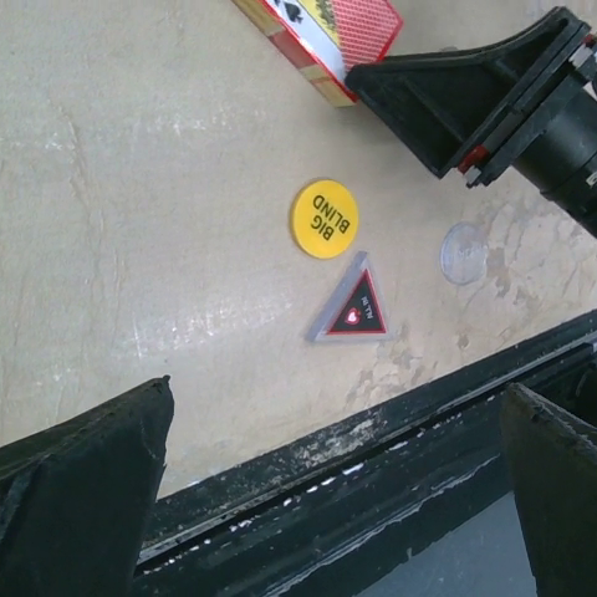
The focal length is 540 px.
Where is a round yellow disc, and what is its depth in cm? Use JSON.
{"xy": [325, 218], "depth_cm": 34.4}
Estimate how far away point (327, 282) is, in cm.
36.1
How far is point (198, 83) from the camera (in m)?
0.284
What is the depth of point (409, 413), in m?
0.436
